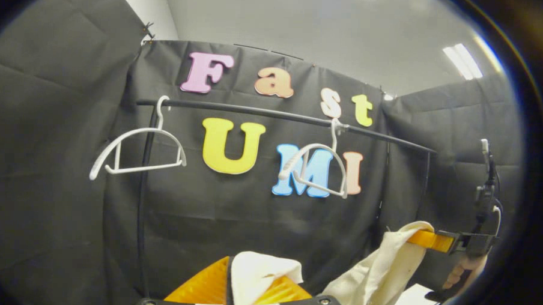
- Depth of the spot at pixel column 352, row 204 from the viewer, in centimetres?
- 115.0 cm.
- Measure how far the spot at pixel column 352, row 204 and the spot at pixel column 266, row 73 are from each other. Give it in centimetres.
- 109.1 cm.
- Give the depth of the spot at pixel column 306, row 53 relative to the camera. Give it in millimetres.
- 2456 mm.
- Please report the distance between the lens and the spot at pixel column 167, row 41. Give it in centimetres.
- 94.6 cm.
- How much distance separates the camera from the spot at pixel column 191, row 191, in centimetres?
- 85.7 cm.
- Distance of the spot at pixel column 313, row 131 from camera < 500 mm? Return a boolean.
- False
